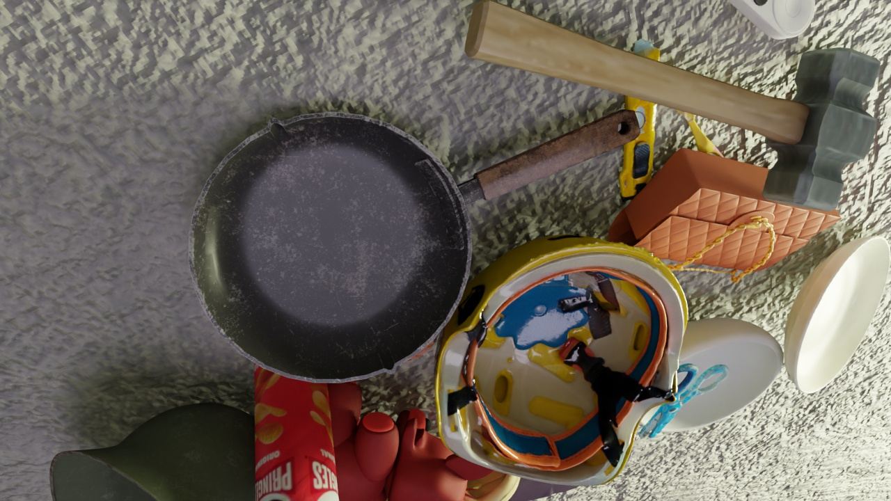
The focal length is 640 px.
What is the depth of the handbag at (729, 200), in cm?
57.1
